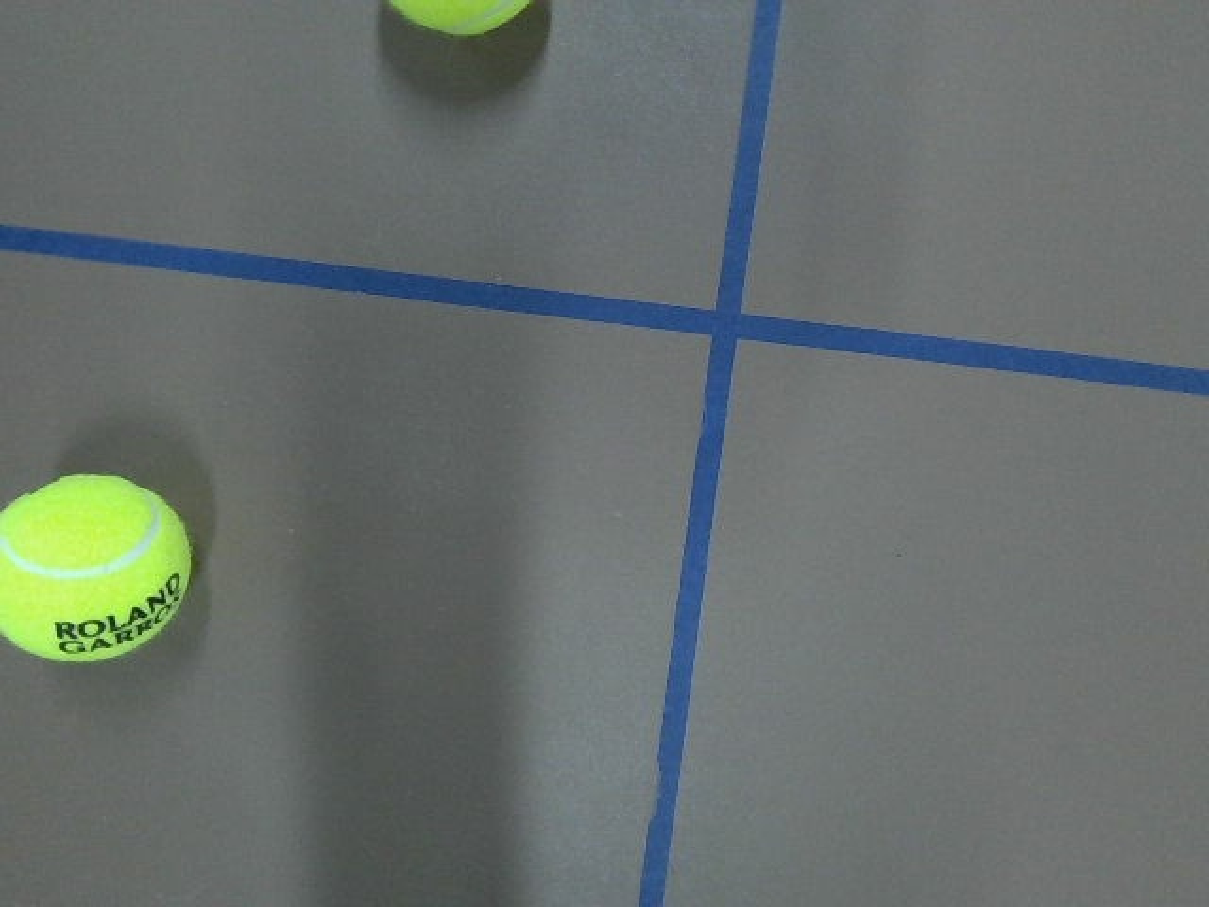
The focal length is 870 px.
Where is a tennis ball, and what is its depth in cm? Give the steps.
Position in the image: (95, 548)
Endpoints: (95, 477), (95, 660)
Span in pixels = 660 - 477 = 183 px
Real span ≈ 6.6 cm
Depth = focal length * real span / span in pixels = 870 * 6.6 / 183 = 31.4 cm
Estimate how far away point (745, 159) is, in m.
0.35
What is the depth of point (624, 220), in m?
0.35
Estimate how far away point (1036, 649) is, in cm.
36.0
